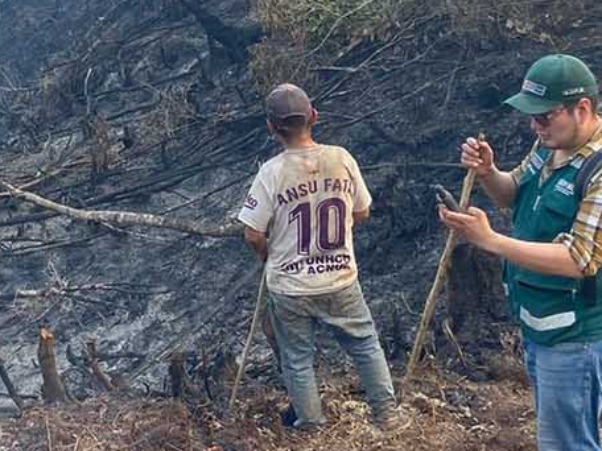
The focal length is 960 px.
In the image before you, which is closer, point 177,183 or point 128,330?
point 128,330

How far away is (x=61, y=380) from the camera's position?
5840 mm

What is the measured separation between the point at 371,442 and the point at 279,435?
0.43 meters

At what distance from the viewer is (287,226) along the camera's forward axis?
4376 millimetres

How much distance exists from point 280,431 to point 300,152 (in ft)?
4.58

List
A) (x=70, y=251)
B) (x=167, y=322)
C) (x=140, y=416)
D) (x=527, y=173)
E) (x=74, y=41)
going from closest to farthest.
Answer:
(x=527, y=173) < (x=140, y=416) < (x=167, y=322) < (x=70, y=251) < (x=74, y=41)

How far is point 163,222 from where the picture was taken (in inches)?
265

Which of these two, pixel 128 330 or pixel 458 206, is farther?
pixel 128 330

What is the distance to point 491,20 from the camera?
28.8 ft

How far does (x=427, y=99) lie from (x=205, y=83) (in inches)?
118

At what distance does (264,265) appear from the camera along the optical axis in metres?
4.49

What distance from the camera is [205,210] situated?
8425mm

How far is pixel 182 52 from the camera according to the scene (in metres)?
12.5

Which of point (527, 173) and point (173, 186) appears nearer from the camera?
point (527, 173)

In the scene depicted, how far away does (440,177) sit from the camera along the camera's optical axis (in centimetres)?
795

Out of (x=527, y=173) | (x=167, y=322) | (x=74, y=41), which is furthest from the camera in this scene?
(x=74, y=41)

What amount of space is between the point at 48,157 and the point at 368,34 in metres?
3.94

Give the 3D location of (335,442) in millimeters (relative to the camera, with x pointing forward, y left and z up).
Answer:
(4646, -138, -1010)

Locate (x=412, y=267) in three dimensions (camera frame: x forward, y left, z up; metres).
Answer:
(7.09, -0.75, -0.29)

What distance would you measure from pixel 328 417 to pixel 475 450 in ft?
2.40

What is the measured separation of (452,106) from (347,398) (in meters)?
4.12

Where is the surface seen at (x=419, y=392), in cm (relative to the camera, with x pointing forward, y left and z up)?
(523, -58, -86)

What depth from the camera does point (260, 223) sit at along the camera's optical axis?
4358 millimetres
